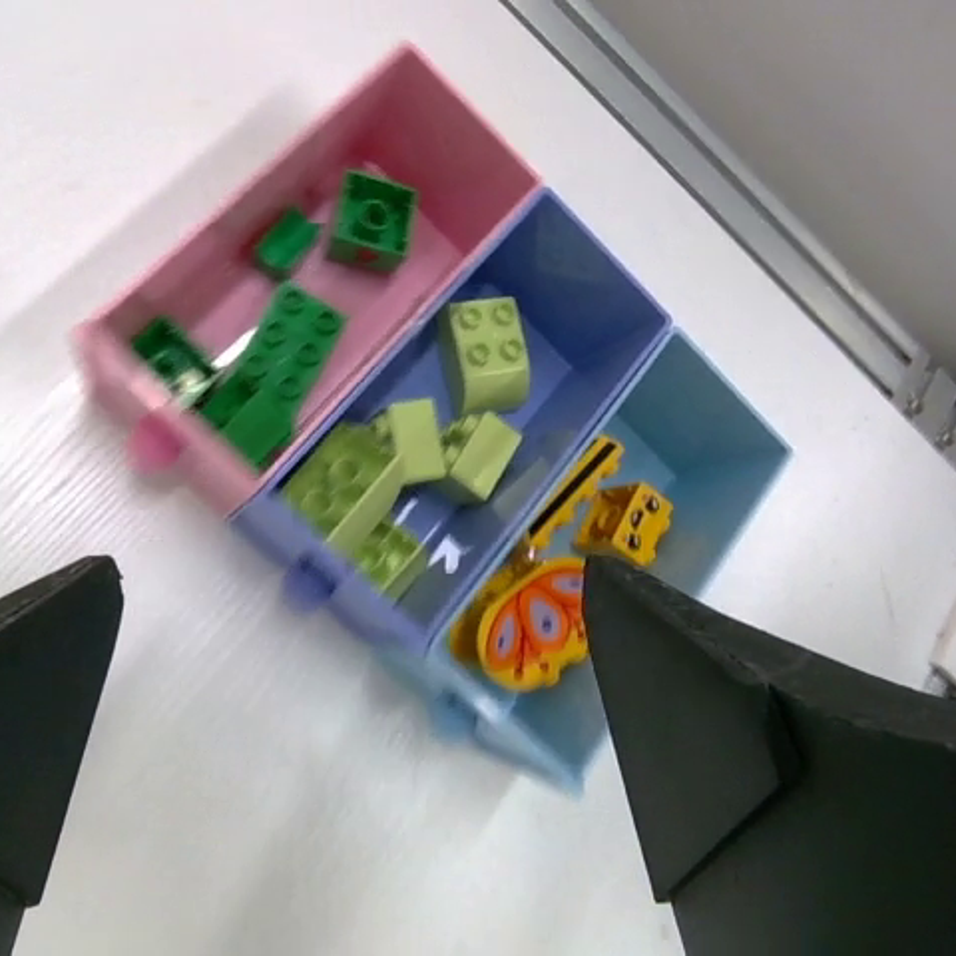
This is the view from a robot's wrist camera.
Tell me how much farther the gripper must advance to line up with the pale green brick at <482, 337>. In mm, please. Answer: Estimated 179 mm.
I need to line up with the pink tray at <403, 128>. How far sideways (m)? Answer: 0.018 m to the right to line up with the pink tray at <403, 128>.
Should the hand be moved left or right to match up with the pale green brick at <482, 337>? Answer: From what I can see, right.
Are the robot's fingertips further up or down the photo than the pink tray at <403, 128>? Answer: The robot's fingertips are further down in the photo.
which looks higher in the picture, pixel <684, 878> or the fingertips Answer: The fingertips are higher in the picture.
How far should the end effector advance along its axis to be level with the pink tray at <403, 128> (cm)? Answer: 23.5 cm ahead.
